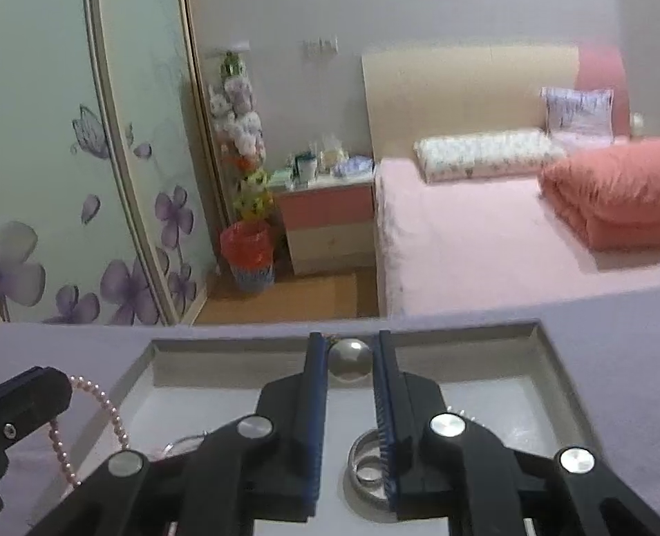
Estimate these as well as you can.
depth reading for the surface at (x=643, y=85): 1.77 m.
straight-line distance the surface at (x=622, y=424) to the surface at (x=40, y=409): 0.32 m.
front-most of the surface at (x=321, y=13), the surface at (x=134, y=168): The surface at (x=134, y=168).
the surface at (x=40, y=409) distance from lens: 0.13 m.
